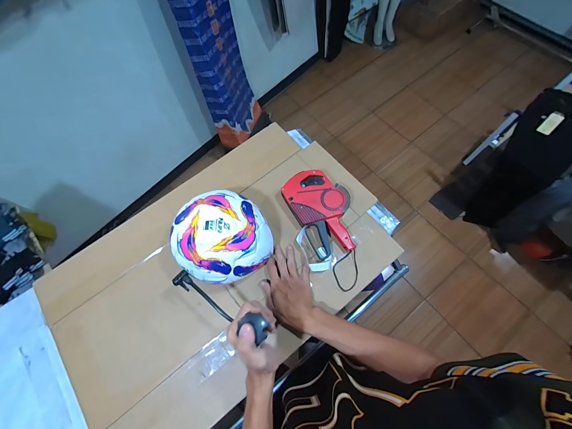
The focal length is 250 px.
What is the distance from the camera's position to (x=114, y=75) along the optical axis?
139.6 cm

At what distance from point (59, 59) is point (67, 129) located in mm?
340

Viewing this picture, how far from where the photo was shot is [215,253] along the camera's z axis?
47.4cm

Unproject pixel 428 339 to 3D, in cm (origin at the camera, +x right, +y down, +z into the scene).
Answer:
(82.8, 72.4, 146.8)

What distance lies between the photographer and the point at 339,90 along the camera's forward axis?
2.113 meters

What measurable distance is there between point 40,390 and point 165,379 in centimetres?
26.7

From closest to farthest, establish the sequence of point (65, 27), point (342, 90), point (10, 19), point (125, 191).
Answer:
point (10, 19), point (65, 27), point (125, 191), point (342, 90)

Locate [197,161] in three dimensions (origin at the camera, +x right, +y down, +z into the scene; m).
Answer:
(-0.665, -0.396, 1.897)

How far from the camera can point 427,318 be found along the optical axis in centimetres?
146.6

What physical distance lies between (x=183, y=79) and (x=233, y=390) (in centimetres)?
167.1

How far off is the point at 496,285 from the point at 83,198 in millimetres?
2522

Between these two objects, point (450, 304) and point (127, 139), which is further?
point (450, 304)

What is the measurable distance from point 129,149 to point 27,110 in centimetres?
47.5

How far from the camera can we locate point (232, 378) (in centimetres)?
52.4

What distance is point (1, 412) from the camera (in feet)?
1.688

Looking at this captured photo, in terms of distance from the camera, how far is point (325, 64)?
2165 millimetres

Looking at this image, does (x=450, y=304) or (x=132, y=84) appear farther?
(x=450, y=304)

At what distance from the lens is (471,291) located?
163.9cm

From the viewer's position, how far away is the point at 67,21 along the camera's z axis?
1.151 meters

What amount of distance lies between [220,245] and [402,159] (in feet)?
5.702

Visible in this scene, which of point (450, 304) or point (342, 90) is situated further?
point (342, 90)

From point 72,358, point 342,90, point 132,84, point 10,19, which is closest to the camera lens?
point 72,358

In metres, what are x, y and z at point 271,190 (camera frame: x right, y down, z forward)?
(-0.038, -0.064, 0.682)
